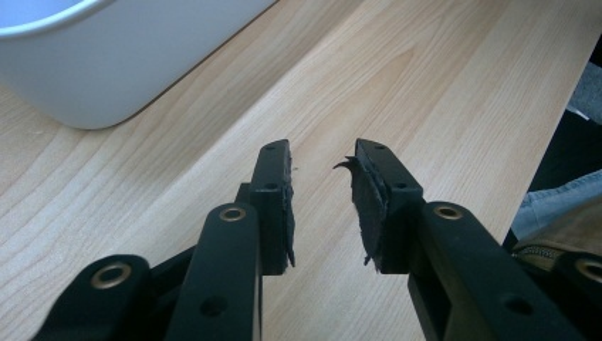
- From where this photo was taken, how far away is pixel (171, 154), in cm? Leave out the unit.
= 17.6
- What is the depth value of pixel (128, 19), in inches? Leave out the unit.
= 4.9
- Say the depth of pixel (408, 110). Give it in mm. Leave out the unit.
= 214
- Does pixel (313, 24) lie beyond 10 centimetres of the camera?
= Yep.
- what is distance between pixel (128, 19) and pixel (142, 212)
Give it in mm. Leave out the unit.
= 93
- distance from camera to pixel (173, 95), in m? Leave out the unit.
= 0.188
